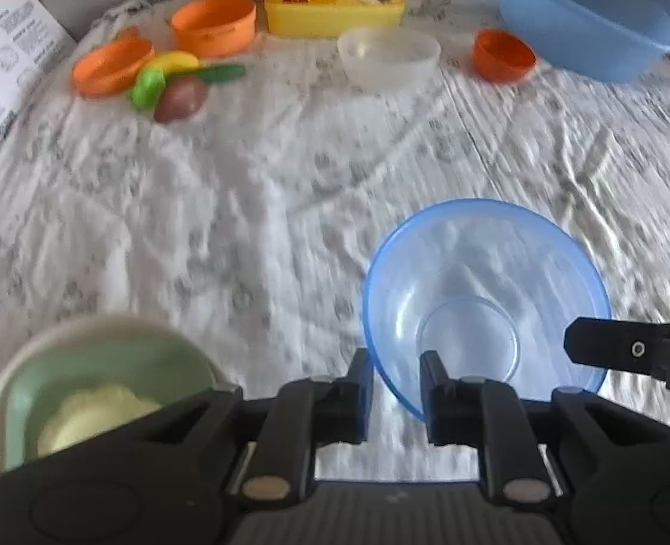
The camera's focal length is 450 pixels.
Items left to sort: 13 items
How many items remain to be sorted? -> 13 items.
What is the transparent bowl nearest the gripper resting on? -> A wrinkled, patterned cloth.
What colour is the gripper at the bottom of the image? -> The gripper is black.
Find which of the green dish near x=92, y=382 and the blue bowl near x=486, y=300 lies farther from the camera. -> The green dish.
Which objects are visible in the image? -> Bowls, other containers, toy food, a cloth and a gripper.
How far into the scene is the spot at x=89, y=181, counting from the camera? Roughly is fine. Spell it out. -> Thirty-two centimetres.
